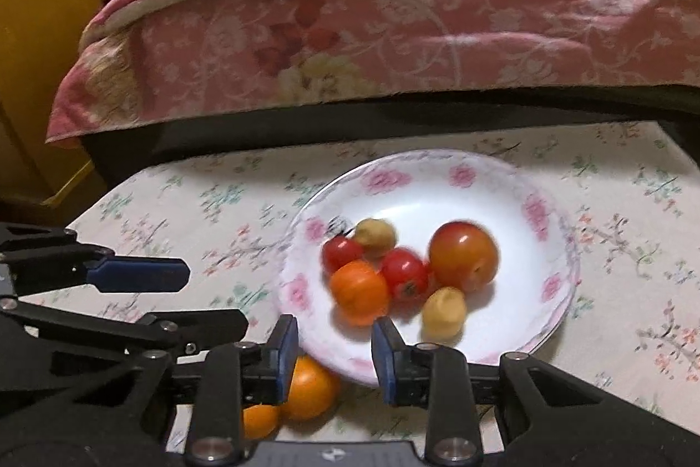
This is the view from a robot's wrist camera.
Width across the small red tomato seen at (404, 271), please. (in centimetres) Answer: About 2.4 centimetres
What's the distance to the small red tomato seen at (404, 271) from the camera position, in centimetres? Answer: About 22.6 centimetres
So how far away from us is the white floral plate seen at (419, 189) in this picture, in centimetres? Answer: About 29.8 centimetres
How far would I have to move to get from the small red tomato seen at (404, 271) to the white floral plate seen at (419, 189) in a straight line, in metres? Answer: About 0.092 metres
